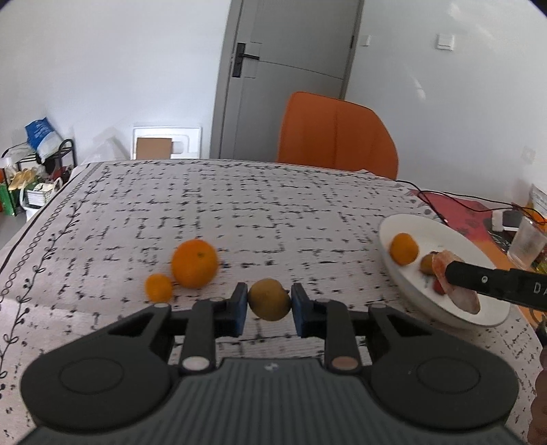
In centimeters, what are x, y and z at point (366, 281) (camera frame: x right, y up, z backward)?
(10.0, -5.5, -25.2)

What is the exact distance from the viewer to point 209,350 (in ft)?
0.21

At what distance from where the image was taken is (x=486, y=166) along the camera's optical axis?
0.67 meters

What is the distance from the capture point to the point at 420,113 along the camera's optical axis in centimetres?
97.1

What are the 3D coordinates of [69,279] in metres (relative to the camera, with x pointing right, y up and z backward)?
(-0.185, -0.047, -0.175)

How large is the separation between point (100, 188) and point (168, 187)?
0.367 feet

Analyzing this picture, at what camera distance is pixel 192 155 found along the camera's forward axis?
157.3cm

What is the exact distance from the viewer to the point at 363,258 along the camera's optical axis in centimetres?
28.4

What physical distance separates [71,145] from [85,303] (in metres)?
1.75

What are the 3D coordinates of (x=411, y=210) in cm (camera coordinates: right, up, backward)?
(26.9, 3.5, -43.8)

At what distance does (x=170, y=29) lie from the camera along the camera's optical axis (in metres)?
1.09

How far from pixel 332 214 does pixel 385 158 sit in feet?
1.94

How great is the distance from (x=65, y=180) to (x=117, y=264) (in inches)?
63.73

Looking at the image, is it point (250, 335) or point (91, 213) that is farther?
point (91, 213)

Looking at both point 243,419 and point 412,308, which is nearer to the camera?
point 243,419

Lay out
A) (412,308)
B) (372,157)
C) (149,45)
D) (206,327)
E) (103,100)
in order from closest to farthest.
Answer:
(206,327)
(412,308)
(372,157)
(149,45)
(103,100)

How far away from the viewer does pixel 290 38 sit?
129.4cm

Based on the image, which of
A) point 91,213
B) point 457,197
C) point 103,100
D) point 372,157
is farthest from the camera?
point 103,100

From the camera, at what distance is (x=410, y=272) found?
0.882ft

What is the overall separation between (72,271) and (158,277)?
0.318ft

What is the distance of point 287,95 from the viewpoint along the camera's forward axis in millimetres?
1518

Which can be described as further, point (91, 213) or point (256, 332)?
point (91, 213)

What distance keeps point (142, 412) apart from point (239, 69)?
1.68 metres
